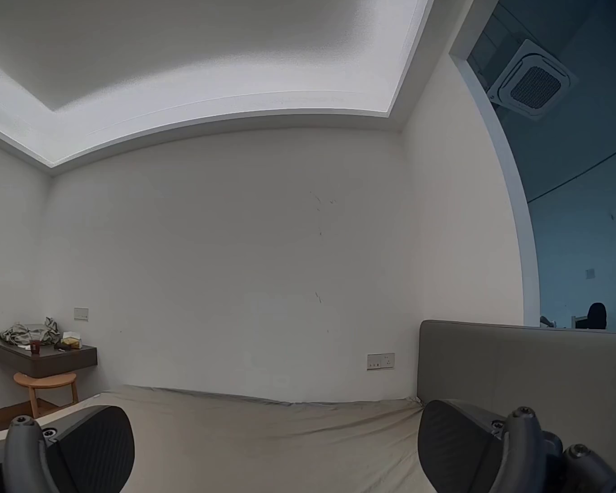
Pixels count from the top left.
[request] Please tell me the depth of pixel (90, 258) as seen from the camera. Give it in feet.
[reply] 4.9 ft.
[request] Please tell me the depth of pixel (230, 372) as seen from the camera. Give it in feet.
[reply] 4.5 ft.
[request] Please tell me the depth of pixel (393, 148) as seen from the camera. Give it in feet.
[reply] 5.8 ft.
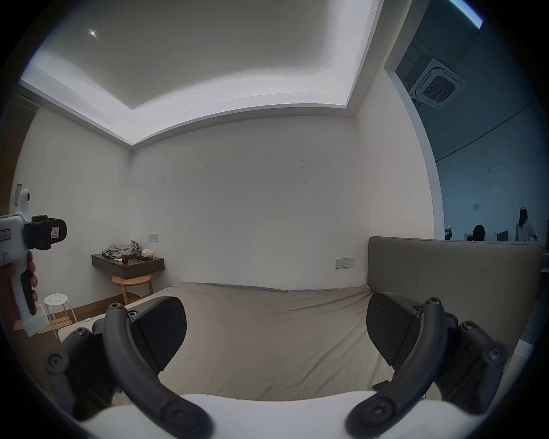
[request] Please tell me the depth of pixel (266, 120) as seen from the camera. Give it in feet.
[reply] 5.3 ft.
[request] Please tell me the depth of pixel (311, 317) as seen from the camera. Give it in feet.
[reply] 3.0 ft.
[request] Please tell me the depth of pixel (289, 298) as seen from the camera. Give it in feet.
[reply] 4.2 ft.
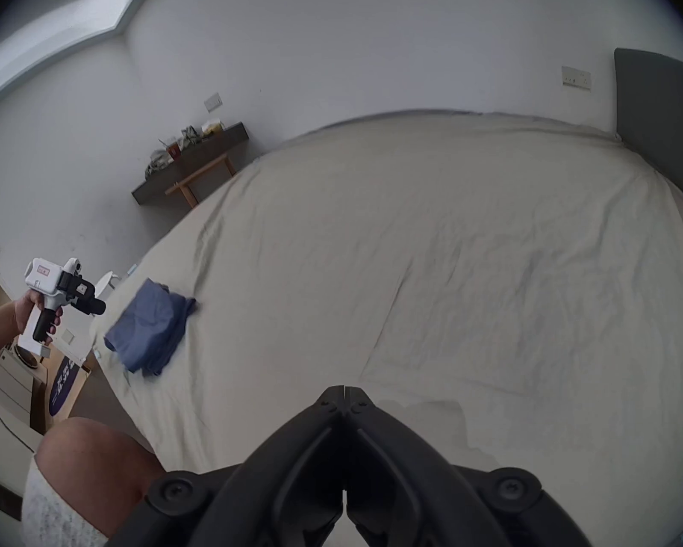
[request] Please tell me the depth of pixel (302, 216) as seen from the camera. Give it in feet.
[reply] 1.6 ft.
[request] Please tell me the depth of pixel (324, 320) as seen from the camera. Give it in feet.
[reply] 0.9 ft.
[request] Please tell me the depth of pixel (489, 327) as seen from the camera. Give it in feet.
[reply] 0.7 ft.
